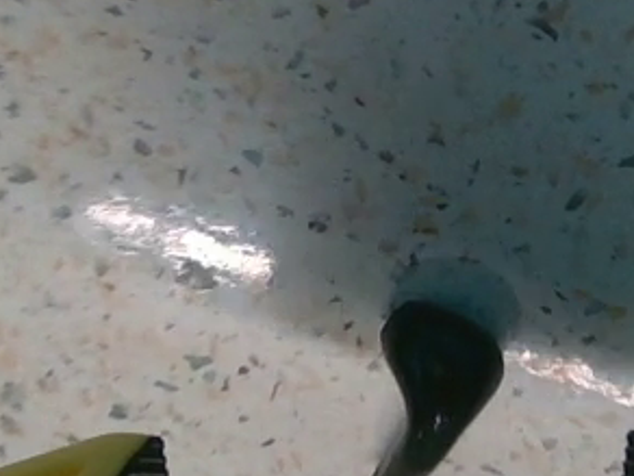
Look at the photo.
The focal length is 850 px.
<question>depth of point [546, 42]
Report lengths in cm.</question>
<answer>I'd estimate 9.8 centimetres.</answer>
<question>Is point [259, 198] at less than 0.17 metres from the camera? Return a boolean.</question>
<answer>True</answer>
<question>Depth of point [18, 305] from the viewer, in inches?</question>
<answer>Estimated at 5.4 inches.</answer>
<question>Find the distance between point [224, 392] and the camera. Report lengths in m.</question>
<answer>About 0.130 metres from the camera.</answer>
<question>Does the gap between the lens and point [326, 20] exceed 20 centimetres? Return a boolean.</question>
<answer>False</answer>
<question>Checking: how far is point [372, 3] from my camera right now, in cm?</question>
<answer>10.3 centimetres or so.</answer>
